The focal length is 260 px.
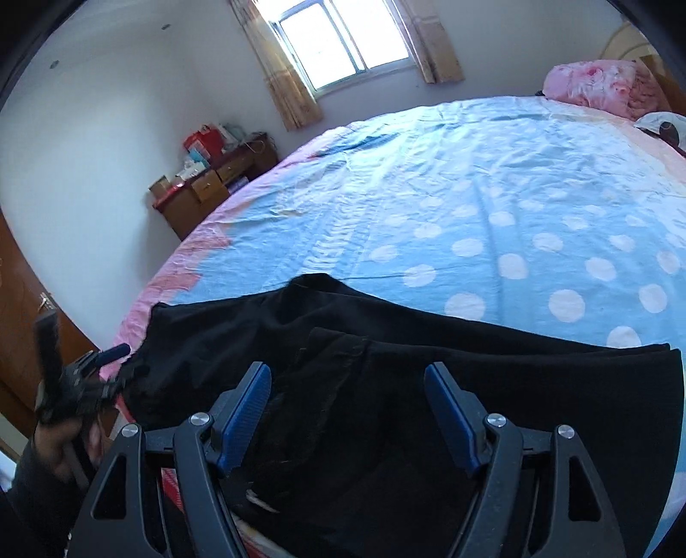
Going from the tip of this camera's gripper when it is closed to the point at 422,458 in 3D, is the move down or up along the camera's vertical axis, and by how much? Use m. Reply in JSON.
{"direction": "down", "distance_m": 0.054}

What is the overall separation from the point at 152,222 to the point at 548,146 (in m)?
2.501

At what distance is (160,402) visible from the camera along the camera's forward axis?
0.212m

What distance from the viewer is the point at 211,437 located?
0.220 ft

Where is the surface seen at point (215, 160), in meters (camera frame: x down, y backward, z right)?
(-1.255, -1.996, -1.209)

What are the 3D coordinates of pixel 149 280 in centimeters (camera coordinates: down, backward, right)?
(-12.8, -175.7, -163.6)

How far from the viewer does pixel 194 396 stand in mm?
210

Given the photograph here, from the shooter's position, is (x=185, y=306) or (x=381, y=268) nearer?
(x=381, y=268)

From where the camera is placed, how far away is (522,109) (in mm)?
563

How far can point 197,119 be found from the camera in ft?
6.429

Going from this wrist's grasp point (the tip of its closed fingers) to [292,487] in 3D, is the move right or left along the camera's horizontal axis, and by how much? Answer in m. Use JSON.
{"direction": "left", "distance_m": 0.035}

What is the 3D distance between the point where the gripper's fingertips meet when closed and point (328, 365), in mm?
38

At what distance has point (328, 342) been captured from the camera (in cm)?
17.4

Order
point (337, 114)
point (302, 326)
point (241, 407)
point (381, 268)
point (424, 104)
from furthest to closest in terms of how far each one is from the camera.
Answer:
1. point (337, 114)
2. point (424, 104)
3. point (381, 268)
4. point (302, 326)
5. point (241, 407)

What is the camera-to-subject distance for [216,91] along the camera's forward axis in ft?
6.244

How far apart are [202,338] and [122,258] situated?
208.2 centimetres

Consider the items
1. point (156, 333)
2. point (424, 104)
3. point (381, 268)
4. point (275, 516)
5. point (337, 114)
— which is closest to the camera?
point (275, 516)

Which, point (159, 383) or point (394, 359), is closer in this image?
point (394, 359)

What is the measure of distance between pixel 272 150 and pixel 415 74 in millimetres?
1535

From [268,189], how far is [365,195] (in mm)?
367

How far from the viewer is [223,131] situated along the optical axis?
6.721ft

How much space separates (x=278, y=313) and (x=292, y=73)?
7.988 feet

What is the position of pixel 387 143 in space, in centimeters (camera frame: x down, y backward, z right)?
(-41.1, -62.0, 11.3)

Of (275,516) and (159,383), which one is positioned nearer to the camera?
(275,516)

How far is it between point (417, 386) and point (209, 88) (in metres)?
3.231

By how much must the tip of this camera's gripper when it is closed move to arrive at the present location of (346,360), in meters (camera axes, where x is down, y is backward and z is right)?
(0.005, -0.035, -0.001)

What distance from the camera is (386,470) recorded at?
0.126m
